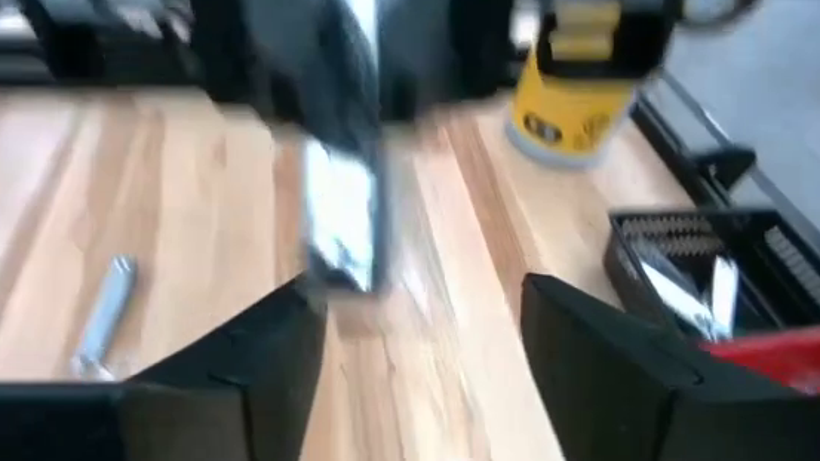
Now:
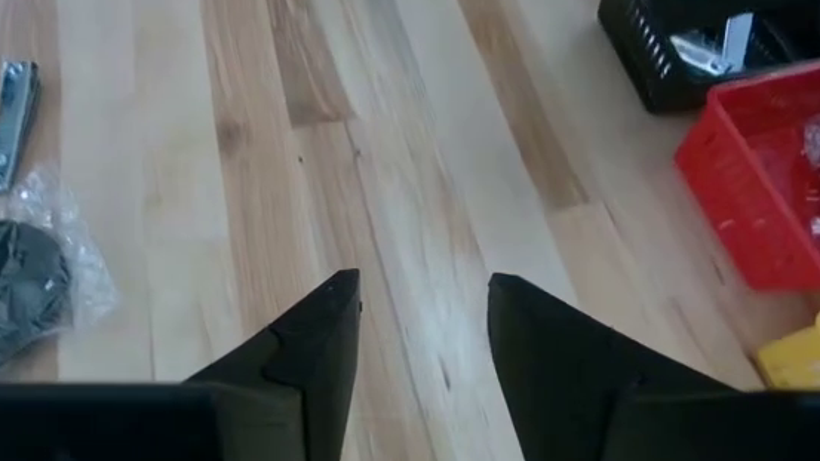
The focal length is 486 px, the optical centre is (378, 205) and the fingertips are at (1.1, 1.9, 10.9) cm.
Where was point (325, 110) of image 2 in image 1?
[369, 330]
